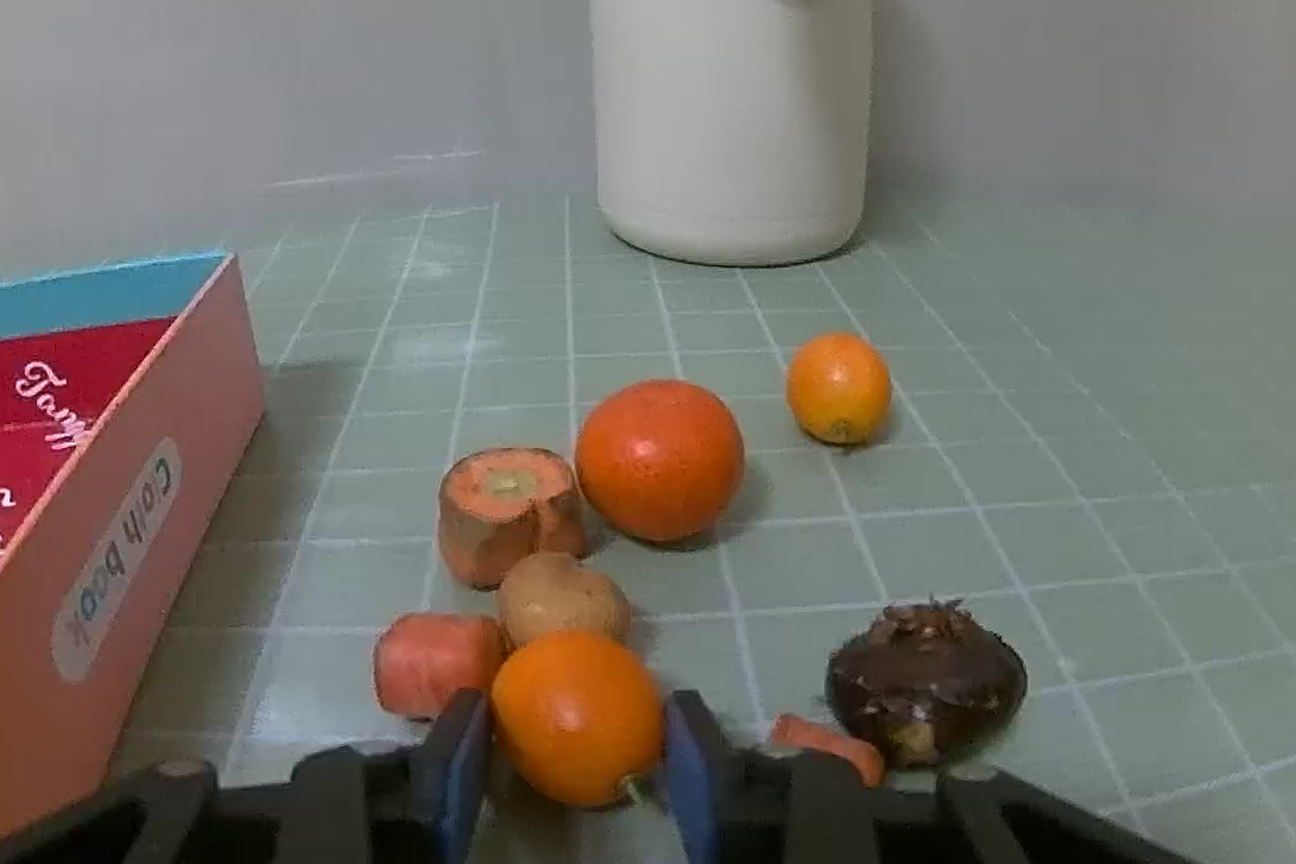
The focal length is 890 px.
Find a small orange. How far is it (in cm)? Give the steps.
Position in the image: (580, 713)
Opposite edges: (535, 641), (623, 787)
Apparent span = √((623 − 535)² + (787 − 641)²) = 170 px
Actual span ≈ 2.9 cm
Distance from the camera = focal length × actual span ÷ apparent span = 890 × 2.9 ÷ 170 = 15.2 cm
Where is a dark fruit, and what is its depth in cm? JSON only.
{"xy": [923, 681], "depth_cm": 15.1}
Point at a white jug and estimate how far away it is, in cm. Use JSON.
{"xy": [732, 48], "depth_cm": 32.0}
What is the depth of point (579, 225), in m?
0.44
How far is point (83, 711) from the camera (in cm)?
15.9
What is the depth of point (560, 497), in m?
0.21
